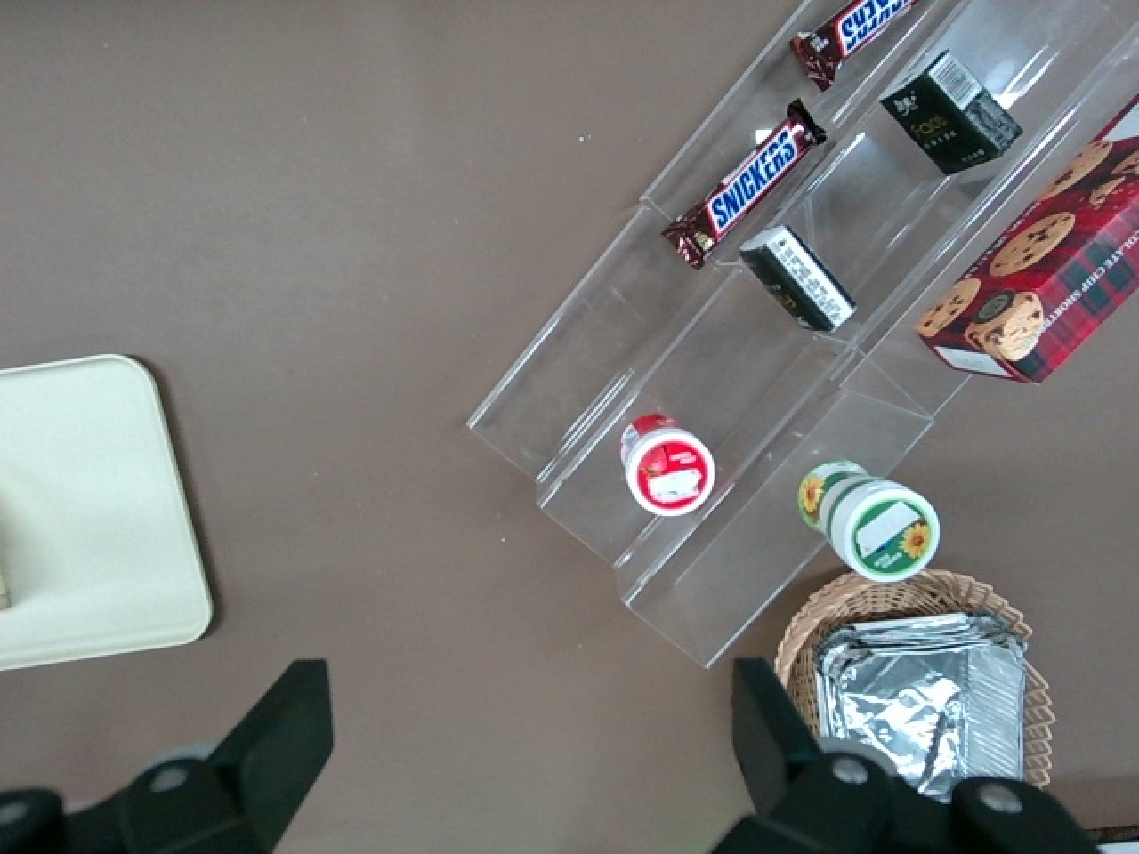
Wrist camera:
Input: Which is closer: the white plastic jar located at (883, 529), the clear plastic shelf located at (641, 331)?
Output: white plastic jar
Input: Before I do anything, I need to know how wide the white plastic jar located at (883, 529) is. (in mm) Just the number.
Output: 51
